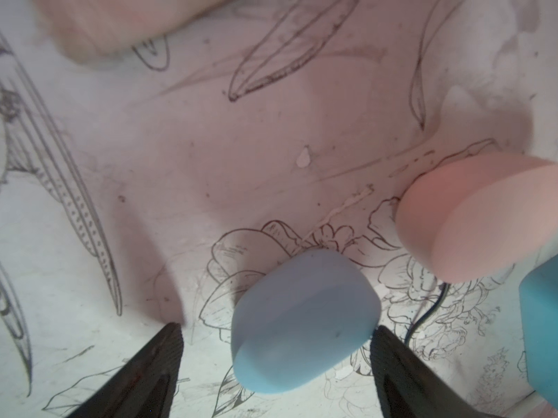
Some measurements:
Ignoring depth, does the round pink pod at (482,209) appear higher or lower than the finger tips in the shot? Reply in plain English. The round pink pod at (482,209) is higher in the shot.
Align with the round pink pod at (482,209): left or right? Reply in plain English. Measured against the claw, the round pink pod at (482,209) lies right.
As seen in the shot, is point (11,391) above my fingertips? No.
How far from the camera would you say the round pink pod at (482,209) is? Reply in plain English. The depth of the round pink pod at (482,209) is 7.8 centimeters.
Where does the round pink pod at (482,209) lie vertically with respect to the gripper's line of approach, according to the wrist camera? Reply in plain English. On the wrist cam picture, the round pink pod at (482,209) is away from where the fingers aim, vertically, by 5.2 centimeters up.
